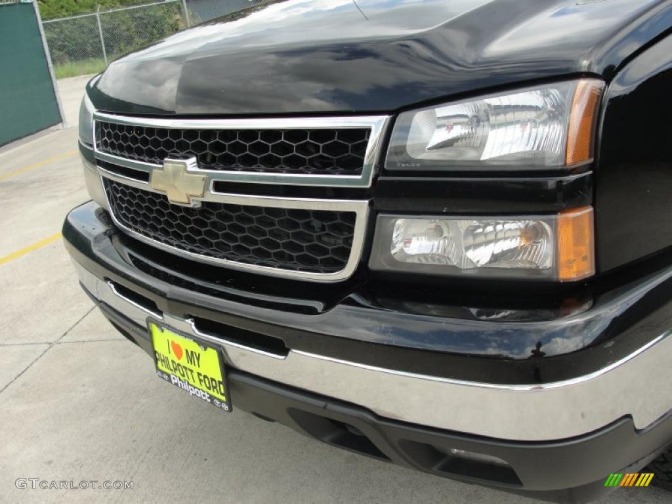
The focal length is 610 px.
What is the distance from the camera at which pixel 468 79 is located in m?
1.32

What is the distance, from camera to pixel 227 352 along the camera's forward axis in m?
1.67

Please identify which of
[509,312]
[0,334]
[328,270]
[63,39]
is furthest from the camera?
[63,39]

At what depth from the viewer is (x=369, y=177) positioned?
1.39 meters

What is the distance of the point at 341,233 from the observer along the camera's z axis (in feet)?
5.00

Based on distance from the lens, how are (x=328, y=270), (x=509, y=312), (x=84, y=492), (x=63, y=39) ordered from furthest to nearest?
1. (x=63, y=39)
2. (x=84, y=492)
3. (x=328, y=270)
4. (x=509, y=312)

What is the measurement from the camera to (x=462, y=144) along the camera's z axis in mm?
1332

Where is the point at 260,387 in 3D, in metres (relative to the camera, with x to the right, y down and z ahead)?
(-0.20, 0.36, 1.64)

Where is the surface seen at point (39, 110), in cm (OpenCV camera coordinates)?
(-486, -232, 1002)

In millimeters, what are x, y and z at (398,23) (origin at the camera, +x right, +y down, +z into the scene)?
(160, -590, 1579)

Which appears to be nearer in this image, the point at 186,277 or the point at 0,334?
the point at 186,277

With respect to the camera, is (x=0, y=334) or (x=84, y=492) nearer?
(x=84, y=492)

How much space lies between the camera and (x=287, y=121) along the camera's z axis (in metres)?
1.48

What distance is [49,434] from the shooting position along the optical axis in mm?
2662

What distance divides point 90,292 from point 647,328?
1852mm

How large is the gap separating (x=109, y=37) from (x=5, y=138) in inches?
414

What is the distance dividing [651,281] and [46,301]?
3634 millimetres

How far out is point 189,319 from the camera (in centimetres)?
174

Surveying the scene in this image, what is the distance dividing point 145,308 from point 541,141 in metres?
1.29

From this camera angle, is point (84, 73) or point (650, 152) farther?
point (84, 73)

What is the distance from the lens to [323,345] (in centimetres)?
145

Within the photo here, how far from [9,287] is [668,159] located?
13.6 feet

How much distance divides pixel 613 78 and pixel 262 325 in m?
0.97
